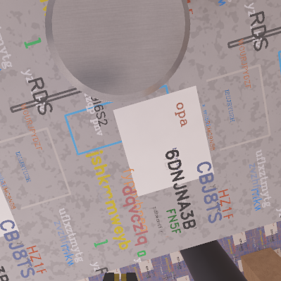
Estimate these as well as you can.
distance camera the point at (238,120)
Answer: 27.2 cm
In this picture, how far from the camera is the can near (117,32)?
Answer: 13.2 cm
I need the actual distance from the point at (61,232) to the can near (117,32), not the on-screen one.
Answer: 21.4 cm
Now find how far the point at (244,28) is from the point at (228,24).
Answer: 1.6 cm
Is the point at (184,29) less than 7 cm away from where the picture was taken? Write 1 for yes and 0 for no.
Answer: 0
Can you estimate how far the point at (24,53) is from the point at (238,120)?
Answer: 21.0 cm
checking depth order, the point at (24,53) or the point at (61,232) nearer the camera?
Answer: the point at (24,53)
Tell me the distance from the camera to the point at (261,146).
Answer: 28.2 cm
